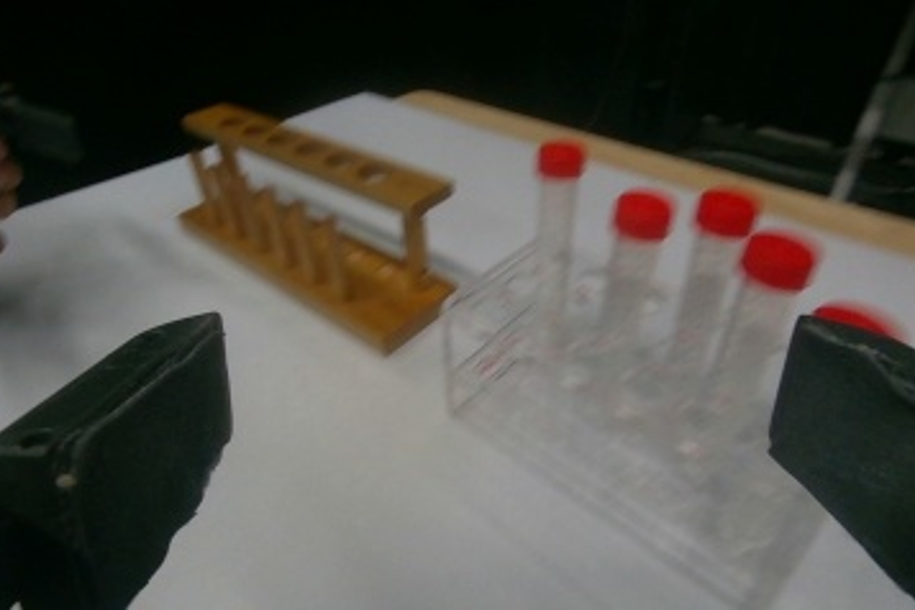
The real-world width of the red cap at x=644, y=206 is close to 1.9 cm.
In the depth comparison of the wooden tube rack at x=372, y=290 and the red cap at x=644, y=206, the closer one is the red cap.
